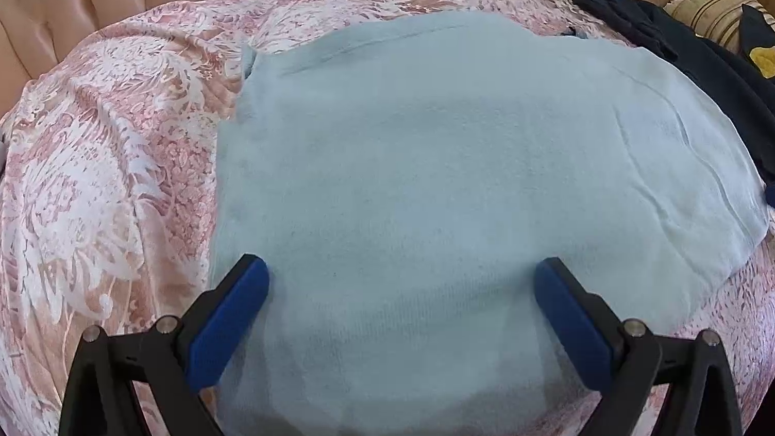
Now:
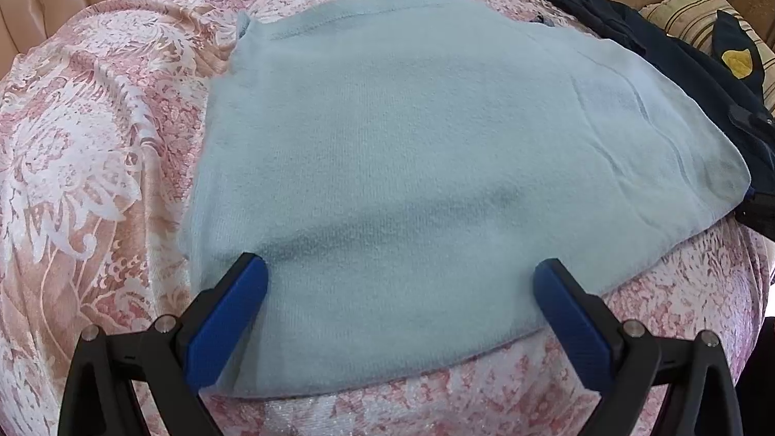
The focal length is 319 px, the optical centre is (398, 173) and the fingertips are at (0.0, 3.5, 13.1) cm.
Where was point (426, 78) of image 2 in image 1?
[454, 118]
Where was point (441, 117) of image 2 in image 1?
[471, 168]
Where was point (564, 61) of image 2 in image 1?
[604, 87]
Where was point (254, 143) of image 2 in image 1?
[266, 204]
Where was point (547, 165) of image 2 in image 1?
[590, 222]
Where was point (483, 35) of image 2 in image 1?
[514, 60]
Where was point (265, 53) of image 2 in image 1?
[274, 93]
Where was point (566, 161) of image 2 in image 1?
[610, 214]
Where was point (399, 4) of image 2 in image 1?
[420, 27]
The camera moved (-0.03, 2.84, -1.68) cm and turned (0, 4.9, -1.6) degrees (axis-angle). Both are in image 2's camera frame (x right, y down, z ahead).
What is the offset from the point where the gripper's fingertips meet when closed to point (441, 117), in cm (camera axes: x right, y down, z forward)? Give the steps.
Same point in image 1: (471, 168)
Lens distortion: small
Without the rotation = (471, 168) rotated by (0, -4.9, 1.6) degrees = (443, 170)
Shift in y = 170 - 117 = 53 px
Pixels from centre = 170 - 173 = -3 px
Depth = (focal length * move down - pixels from centre * move ahead) / shift = (319 * 2.84 - (-3) * (-1.68)) / 53 = (905.96 - 5.04) / 53 = 900.92 / 53 = 17.0 cm
Right of the camera = (x - centre x) * depth / focal length = (441 - 398) * 17.0 / 319 = 2.3 cm
Down from the camera = (y - centre y) * depth / focal length = (117 - 173) * 17.0 / 319 = -3.0 cm
From the fingertips = (right, down, depth) - fingertips = (2.3, -3.0, 17.0) - (0.0, 3.5, 13.1) = (2.3, -6.5, 3.9) cm
Between the fingers? no
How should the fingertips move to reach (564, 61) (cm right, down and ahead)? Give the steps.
Same point in image 1: (604, 87)
Lens distortion: too large to triangulate
Estimated depth ≈ 21.0 cm
Right of the camera ≈ 12.7 cm
Down from the camera ≈ -8.6 cm
From the fingertips = (right, down, depth) - fingertips = (12.7, -8.6, 21.0) - (0.0, 3.5, 13.1) = (12.7, -12.1, 7.9) cm
Between the fingers? no
